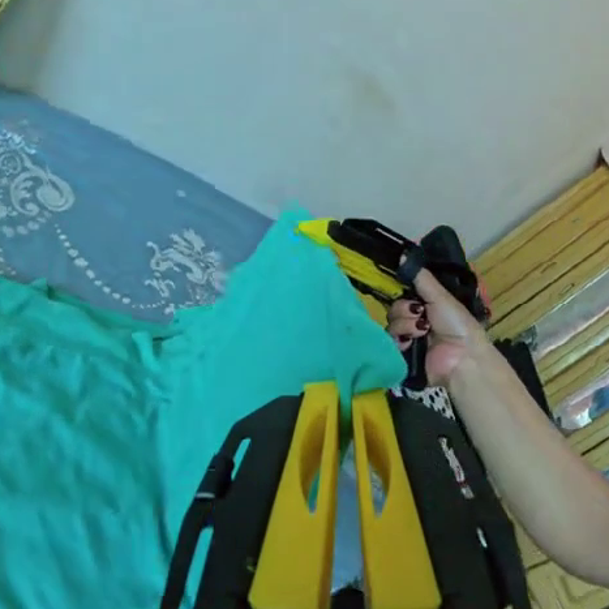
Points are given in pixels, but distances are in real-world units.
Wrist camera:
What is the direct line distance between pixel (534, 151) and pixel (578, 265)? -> 0.62 m
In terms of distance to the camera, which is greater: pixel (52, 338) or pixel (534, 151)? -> pixel (534, 151)
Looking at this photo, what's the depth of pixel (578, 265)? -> 1.58 m
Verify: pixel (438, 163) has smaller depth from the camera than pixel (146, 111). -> no
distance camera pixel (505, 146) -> 1.42 m
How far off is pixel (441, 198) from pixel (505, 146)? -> 0.38 m
